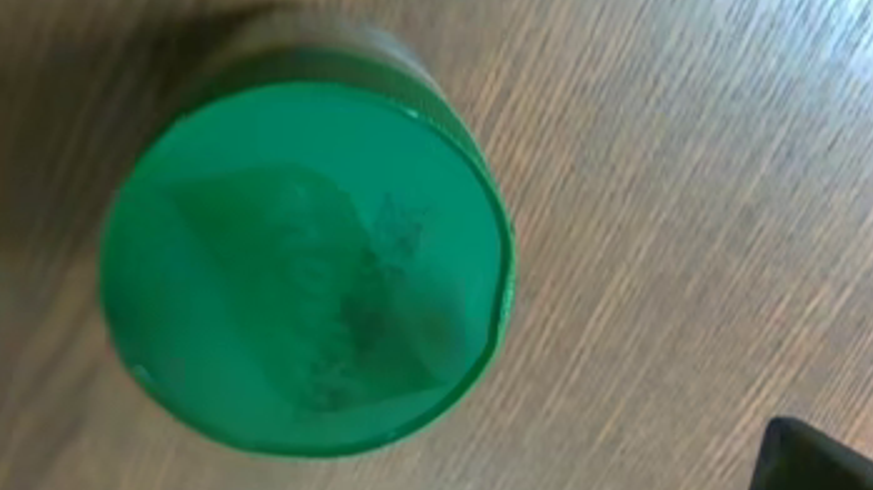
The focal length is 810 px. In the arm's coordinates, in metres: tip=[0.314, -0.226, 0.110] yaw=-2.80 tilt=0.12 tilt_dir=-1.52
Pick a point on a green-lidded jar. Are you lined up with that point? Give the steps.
Green-lidded jar: pixel (308, 243)
Where the gripper would land: (331, 316)
Gap right in the image ≈ -0.003 m
Gap up in the image ≈ 0.013 m
Image right, in the arm's axes = (cos(yaw), sin(yaw)) = (cos(-2.80), sin(-2.80)) = (-0.942, -0.335)
Image up, in the arm's axes = (-sin(yaw), cos(yaw)) = (0.335, -0.942)
Move = gap right · image right + gap up · image up = -0.003 · (-0.942, -0.335) + 0.013 · (0.335, -0.942) = (0.007, -0.011) m
Goal = tip + move = (0.314, -0.226) + (0.007, -0.011) = (0.321, -0.237) m
Distance to move = √(0.007² + (-0.011)²) = 0.013 m
Lined up (within 0.02 m)? 0.013 < 0.02, so yes
